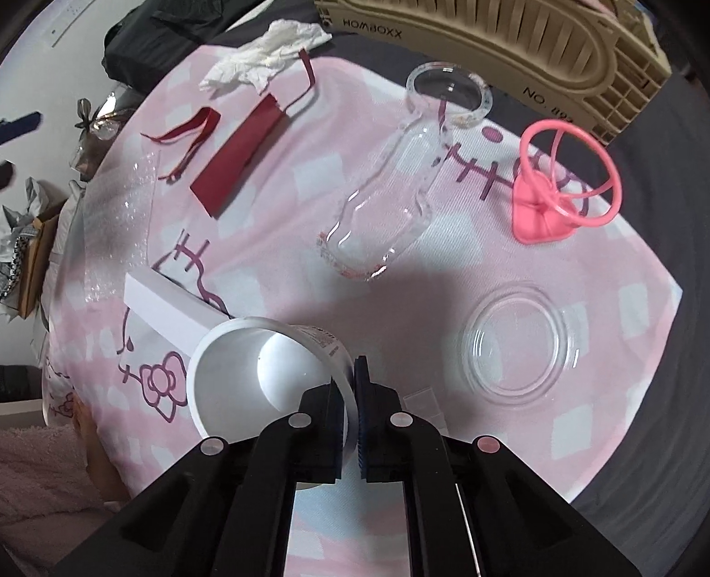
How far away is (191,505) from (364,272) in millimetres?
140

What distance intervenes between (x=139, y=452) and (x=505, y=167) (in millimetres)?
417

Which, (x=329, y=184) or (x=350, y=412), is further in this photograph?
(x=329, y=184)

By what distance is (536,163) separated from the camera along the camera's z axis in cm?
14.3

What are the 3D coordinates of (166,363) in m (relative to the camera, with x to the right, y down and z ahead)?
(-0.158, 0.062, 0.190)

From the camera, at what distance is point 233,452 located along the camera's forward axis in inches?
2.44

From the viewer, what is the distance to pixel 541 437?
126mm

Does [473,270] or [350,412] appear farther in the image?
[473,270]

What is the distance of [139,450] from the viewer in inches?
7.67

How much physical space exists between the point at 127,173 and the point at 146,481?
13.49 inches

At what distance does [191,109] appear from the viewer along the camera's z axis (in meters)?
0.198

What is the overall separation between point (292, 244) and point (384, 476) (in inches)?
5.61

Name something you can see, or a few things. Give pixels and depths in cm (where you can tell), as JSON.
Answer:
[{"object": "white box", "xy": [171, 309], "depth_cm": 16.1}, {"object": "pink plastic ring toy", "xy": [561, 187]}, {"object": "clear plastic bottle", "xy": [389, 209]}, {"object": "clear lid", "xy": [516, 345]}, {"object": "pink cloth", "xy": [307, 214], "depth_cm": 17.1}, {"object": "white paper cup", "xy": [261, 364], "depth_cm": 12.8}]

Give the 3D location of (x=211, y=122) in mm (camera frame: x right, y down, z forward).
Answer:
(-121, -145, 186)

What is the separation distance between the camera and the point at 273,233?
175mm

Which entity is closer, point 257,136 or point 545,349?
point 545,349

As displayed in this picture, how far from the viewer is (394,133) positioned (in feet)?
0.541

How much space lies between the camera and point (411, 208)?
6.23 inches
